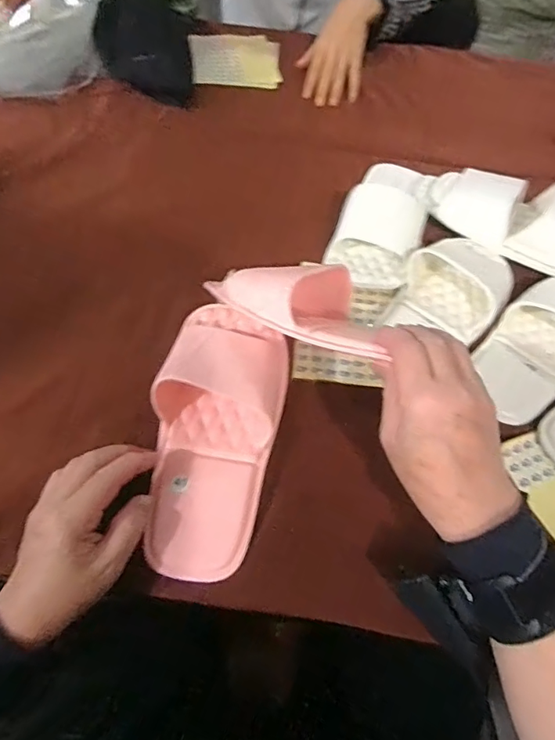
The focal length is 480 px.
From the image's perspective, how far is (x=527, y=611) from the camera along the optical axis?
0.272 meters

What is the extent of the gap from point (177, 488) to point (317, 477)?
0.116 m

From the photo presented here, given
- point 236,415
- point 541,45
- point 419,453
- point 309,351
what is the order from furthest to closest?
1. point 541,45
2. point 309,351
3. point 236,415
4. point 419,453

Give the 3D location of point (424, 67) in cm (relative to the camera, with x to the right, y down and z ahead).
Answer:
(25.1, -51.4, 84.1)

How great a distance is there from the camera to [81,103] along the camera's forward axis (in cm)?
71.1

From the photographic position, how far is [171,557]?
13.81 inches

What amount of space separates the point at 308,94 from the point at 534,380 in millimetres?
573

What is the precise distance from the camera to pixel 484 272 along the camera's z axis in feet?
1.815

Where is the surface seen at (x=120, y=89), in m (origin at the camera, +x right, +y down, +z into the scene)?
(-0.232, -0.413, 0.731)

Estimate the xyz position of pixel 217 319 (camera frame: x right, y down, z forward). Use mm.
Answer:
(-56, -47, 455)

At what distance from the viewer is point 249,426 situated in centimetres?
40.1

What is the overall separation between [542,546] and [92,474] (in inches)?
11.67

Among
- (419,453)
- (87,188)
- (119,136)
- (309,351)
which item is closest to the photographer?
(419,453)

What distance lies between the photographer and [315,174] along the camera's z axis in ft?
2.204

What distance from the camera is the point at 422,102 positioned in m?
0.799

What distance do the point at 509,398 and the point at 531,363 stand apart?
56 mm

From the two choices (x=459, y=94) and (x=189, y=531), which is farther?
(x=459, y=94)

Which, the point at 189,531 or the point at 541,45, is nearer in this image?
the point at 189,531

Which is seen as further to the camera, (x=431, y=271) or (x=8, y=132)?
(x=8, y=132)

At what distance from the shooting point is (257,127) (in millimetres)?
715

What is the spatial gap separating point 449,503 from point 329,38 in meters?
0.759

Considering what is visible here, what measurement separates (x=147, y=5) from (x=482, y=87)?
0.559 metres

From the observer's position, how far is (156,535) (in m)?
0.357
